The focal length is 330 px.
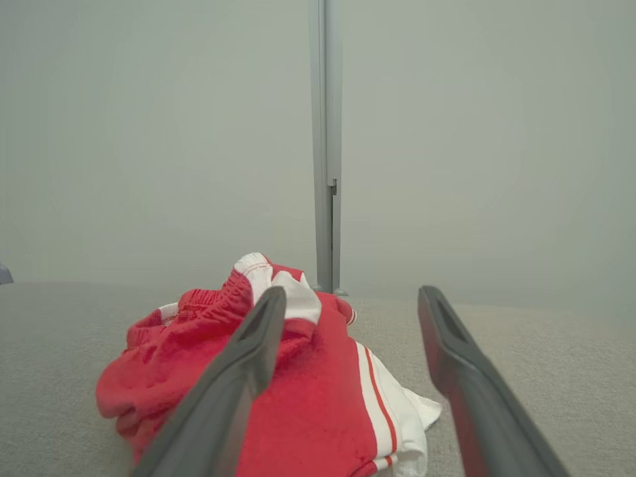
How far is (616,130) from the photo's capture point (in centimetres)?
56.4

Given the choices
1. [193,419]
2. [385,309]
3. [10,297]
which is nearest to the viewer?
[193,419]

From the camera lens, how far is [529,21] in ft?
1.864

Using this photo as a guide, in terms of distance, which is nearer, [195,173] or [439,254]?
[439,254]

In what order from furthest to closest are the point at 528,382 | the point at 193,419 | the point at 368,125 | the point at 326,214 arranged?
the point at 326,214 > the point at 368,125 > the point at 528,382 > the point at 193,419

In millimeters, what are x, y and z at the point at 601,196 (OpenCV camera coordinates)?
(553, -84, 596)

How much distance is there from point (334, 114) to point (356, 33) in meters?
0.149

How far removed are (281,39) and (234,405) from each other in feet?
2.499

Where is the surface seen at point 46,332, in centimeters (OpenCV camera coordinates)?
(-31.8, 11.1, 39.4)

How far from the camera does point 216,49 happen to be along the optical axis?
2.365 ft

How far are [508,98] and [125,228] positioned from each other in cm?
92.4

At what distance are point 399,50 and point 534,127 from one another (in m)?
0.297

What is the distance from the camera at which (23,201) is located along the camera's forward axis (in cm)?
91.2

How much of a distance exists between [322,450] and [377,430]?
0.036 meters

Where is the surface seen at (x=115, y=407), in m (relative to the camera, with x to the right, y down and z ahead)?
(-0.118, 0.098, 0.191)

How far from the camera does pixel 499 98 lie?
1.999 feet

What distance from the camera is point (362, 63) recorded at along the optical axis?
26.03 inches

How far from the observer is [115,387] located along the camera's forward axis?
0.657 feet

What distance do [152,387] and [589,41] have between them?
31.51 inches

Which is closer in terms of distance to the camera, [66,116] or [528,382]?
[528,382]

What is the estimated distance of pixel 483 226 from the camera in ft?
2.209

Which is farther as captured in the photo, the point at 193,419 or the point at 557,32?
the point at 557,32

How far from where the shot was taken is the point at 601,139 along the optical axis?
575mm
